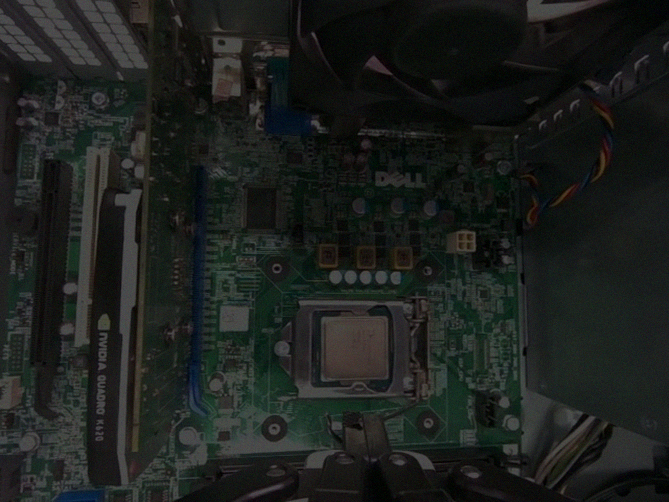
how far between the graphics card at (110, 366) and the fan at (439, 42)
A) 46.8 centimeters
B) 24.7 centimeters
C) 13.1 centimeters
C)
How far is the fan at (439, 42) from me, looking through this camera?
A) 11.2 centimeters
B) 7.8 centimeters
A)
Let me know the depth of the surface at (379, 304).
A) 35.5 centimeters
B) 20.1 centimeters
B)
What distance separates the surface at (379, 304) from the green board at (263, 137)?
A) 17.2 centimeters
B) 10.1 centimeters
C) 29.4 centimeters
B)
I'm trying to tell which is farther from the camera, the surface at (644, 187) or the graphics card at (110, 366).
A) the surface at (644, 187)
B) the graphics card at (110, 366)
A)
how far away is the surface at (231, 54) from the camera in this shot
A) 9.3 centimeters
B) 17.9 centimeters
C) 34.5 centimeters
B)
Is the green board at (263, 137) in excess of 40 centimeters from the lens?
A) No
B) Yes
A)
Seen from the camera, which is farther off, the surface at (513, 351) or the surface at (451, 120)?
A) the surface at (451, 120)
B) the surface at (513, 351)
B)
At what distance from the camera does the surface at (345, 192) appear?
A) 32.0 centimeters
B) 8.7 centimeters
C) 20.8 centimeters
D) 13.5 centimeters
C)
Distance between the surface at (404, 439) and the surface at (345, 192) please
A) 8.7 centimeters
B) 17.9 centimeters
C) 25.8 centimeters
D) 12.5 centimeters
D)
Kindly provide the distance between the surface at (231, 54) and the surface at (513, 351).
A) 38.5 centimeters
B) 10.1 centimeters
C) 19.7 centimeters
C)
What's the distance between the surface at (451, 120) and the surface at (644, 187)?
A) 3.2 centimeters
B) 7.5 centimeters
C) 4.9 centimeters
B)
